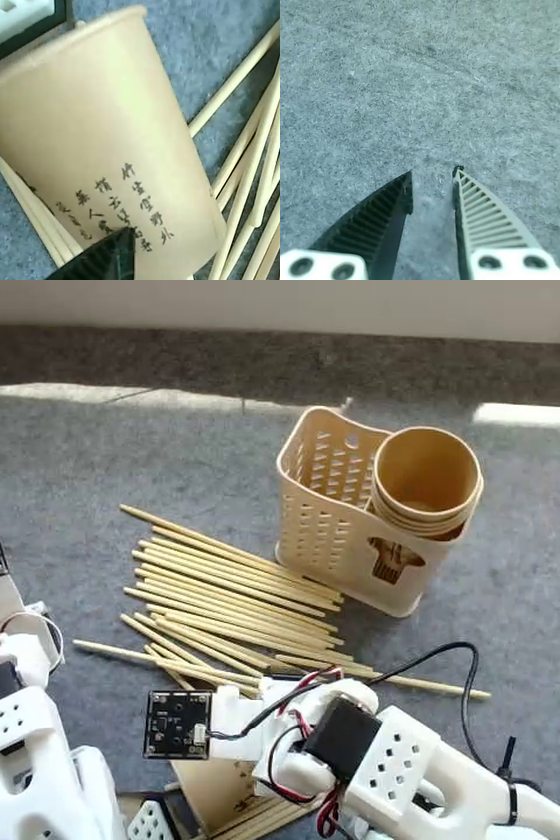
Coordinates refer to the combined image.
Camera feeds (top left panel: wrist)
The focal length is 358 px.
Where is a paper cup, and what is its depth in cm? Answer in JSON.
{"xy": [91, 138], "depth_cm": 11.1}
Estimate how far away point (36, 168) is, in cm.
11.8
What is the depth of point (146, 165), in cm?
11.9
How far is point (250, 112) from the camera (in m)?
0.176
